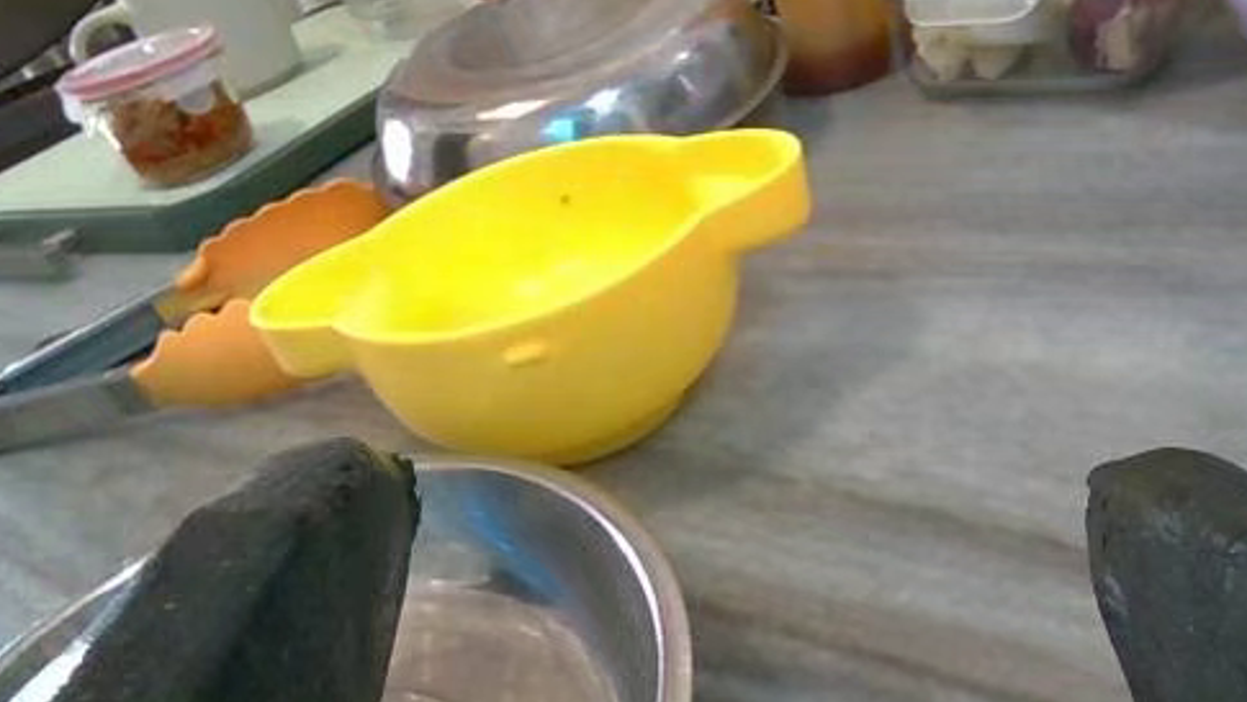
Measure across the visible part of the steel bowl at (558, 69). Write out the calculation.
Actual span ≈ 15.7 cm
Opposite edges: (378, 112), (771, 20)
Span in pixels = √((771 − 378)² + (112 − 20)²) = 404 px
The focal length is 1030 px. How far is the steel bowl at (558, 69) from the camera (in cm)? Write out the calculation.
Distance = focal length × actual span ÷ span in pixels = 1030 × 15.7 ÷ 404 = 40.0 cm
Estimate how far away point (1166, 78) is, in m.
0.361
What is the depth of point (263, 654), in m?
0.065
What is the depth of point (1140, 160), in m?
0.321
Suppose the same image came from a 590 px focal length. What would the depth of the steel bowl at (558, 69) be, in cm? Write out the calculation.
Distance = focal length × actual span ÷ span in pixels = 590 × 15.7 ÷ 404 = 22.9 cm
